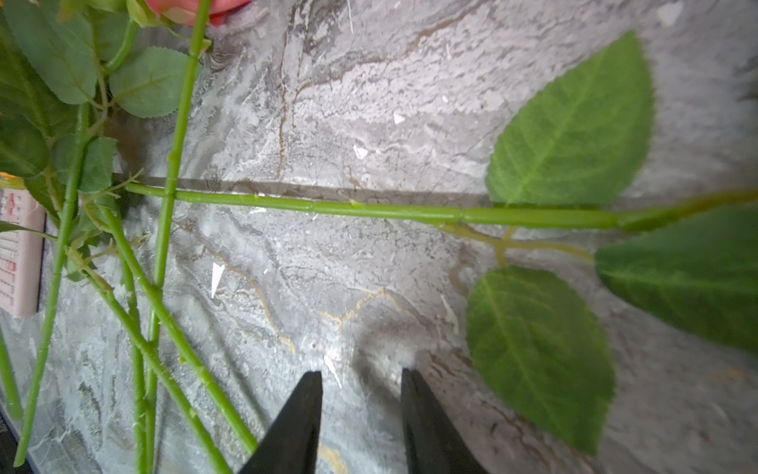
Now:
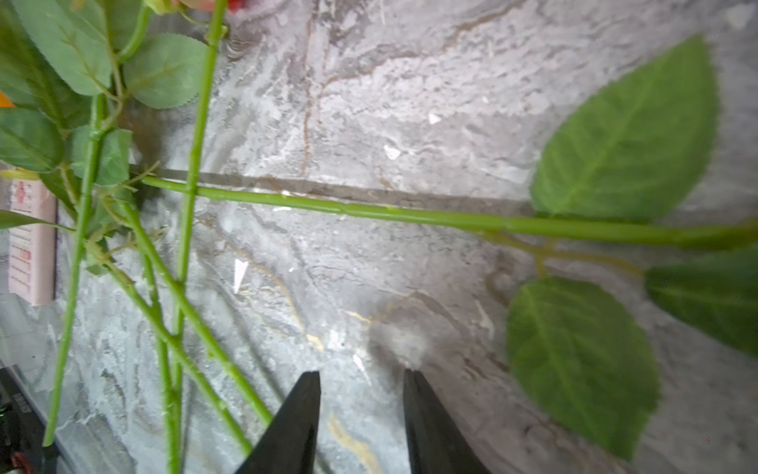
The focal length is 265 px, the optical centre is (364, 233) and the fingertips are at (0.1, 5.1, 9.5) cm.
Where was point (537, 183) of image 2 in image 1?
[492, 174]
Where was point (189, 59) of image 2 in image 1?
[175, 70]
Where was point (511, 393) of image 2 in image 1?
[477, 388]
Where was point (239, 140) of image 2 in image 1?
[219, 146]
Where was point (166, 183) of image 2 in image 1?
[148, 189]
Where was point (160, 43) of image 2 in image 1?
[146, 56]
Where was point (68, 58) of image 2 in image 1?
[56, 69]
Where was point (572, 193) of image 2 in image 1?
[524, 183]
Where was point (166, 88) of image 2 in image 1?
[152, 98]
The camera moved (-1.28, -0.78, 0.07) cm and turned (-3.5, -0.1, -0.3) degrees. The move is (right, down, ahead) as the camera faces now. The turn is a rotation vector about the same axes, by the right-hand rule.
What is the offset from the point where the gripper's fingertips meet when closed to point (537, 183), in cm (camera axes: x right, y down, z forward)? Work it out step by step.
Match in image 1: (492, 174)
Lens distortion: small
Corrected for the turn = (492, 174) rotated by (3.5, 0.1, 0.3) degrees = (495, 157)
Disparity in x = 495 - 537 = -42 px
Pixels from centre = 495 - 364 = 131 px
Depth = (focal length * move right - pixels from centre * move ahead) / disparity = (265 * (-1.28) - 131 * 0.07) / (-42) = (-339.2 - 9.17) / (-42) = -348.37 / (-42) = 8.3 cm
Right of the camera = (x - centre x) * depth / focal length = (537 - 364) * 8.3 / 265 = 5.4 cm
Down from the camera = (y - centre y) * depth / focal length = (183 - 233) * 8.3 / 265 = -1.6 cm
Offset = (right, down, depth) - fingertips = (5.4, -1.6, 8.3) - (0.1, 5.1, 9.5) = (5.3, -6.7, -1.2) cm
If I closed now, would that point be between the fingertips? no
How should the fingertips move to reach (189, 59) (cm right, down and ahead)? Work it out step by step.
Match in image 1: (175, 70)
Lens distortion: small
Corrected for the turn = (175, 70) rotated by (3.5, 0.1, 0.3) degrees = (169, 46)
Disparity in x = 169 - 189 = -20 px
Pixels from centre = 169 - 364 = -195 px
Depth = (focal length * move right - pixels from centre * move ahead) / disparity = (265 * (-1.28) - (-195) * 0.07) / (-20) = (-339.2 - (-13.65)) / (-20) = -325.55 / (-20) = 16.3 cm
Right of the camera ≈ -10.8 cm
Down from the camera ≈ -10.1 cm
Offset = (right, down, depth) - fingertips = (-10.8, -10.1, 16.3) - (0.1, 5.1, 9.5) = (-10.9, -15.2, 6.8) cm
If I closed now, would that point be between the fingertips? no
